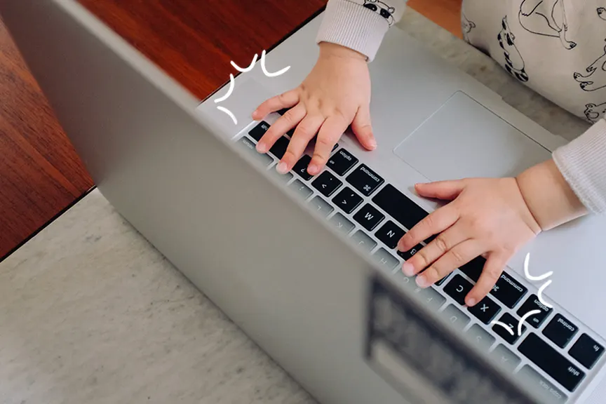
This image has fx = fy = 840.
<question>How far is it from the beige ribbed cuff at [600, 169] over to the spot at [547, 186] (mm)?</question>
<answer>That's roughly 36 millimeters.</answer>
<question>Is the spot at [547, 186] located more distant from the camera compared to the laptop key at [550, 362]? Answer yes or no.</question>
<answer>yes</answer>
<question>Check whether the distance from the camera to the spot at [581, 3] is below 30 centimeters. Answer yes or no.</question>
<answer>no</answer>
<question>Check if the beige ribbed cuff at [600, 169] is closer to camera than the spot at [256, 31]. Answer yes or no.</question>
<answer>yes</answer>
